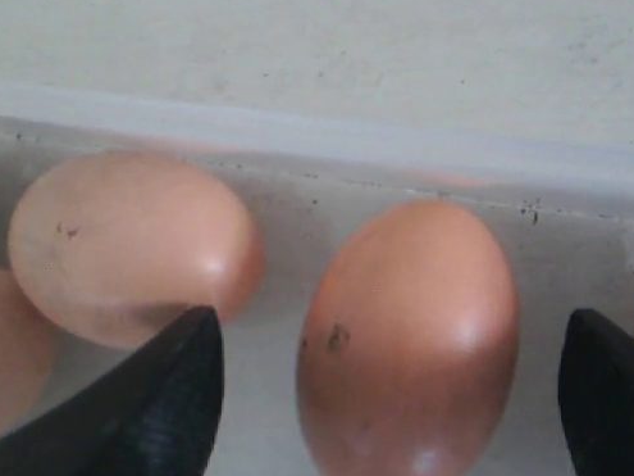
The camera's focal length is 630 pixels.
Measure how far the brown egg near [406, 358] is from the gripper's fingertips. 15 millimetres
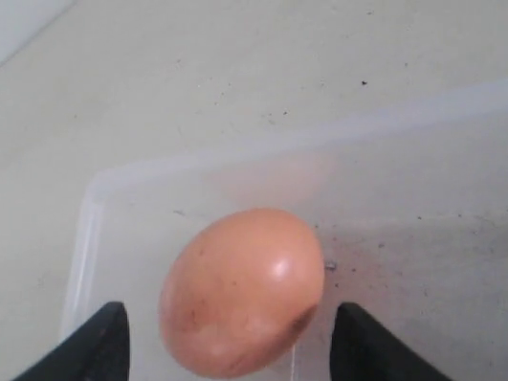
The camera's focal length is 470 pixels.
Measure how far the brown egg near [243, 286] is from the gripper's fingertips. 13 millimetres
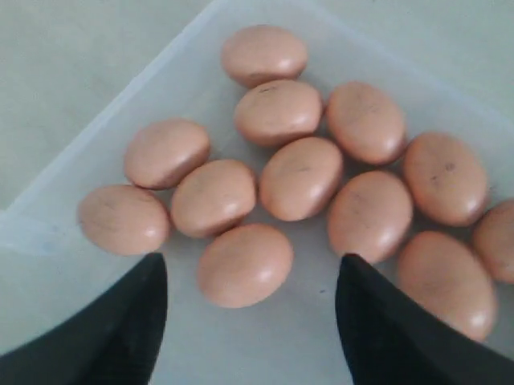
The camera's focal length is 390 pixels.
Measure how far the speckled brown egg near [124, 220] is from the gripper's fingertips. 132 millimetres
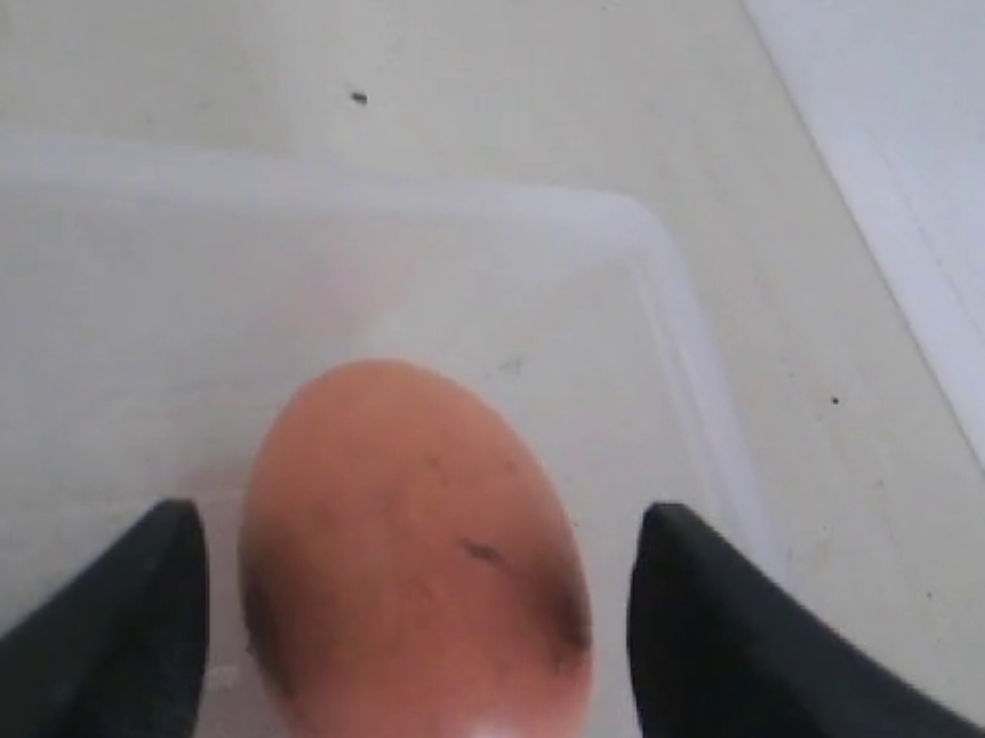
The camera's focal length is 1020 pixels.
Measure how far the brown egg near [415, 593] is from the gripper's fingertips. 14 millimetres
